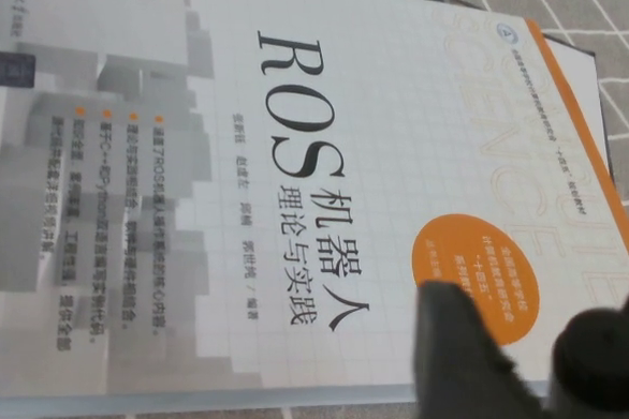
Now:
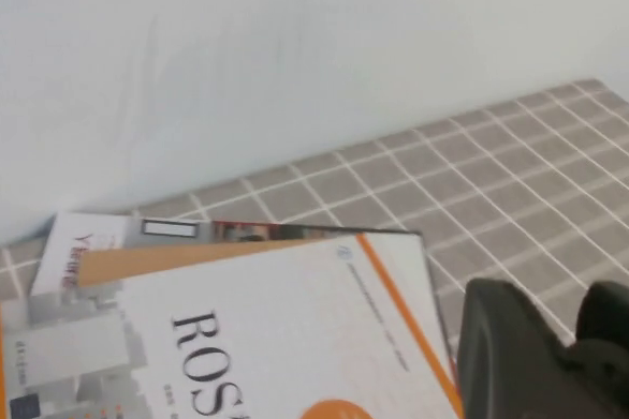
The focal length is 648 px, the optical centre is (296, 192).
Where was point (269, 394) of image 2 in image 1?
[385, 178]
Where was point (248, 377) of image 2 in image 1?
[357, 146]
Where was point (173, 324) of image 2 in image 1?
[259, 39]
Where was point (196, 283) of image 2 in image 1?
out of view
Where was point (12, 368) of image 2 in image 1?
[2, 9]
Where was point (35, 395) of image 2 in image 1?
[31, 58]
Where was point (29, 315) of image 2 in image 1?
out of view
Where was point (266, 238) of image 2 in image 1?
out of view
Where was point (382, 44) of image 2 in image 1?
out of view
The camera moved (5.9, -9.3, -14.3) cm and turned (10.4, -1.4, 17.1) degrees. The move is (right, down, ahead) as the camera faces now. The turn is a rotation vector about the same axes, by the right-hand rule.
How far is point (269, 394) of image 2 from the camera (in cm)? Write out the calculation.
Same point in image 1: (385, 178)
Lens distortion: small
With the camera's turn undone = (385, 178) rotated by (-10.4, 1.4, -17.1) degrees = (411, 266)
Parallax in x = 411 - 269 = 142 px
Pixels from centre = 411 - 296 = 115 px
Depth = (focal length · move right - pixels from centre · move ahead) / parallax = (648 · 5.9 - 115 · (-14.3)) / 142 = (3823.2 - (-1644.5)) / 142 = 5467.7 / 142 = 38.5 cm
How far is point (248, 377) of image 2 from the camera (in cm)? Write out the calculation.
Same point in image 1: (357, 146)
Lens distortion: small
With the camera's turn undone = (357, 146) rotated by (-10.4, 1.4, -17.1) degrees = (374, 244)
Parallax in y = 244 - 377 = -133 px
Pixels from centre = 244 - 192 = 52 px
Depth = (focal length · move down - pixels from centre · move ahead) / parallax = (648 · (-9.3) - 52 · (-14.3)) / (-133) = (-6026.4 - (-743.6)) / (-133) = -5282.8 / (-133) = 39.7 cm
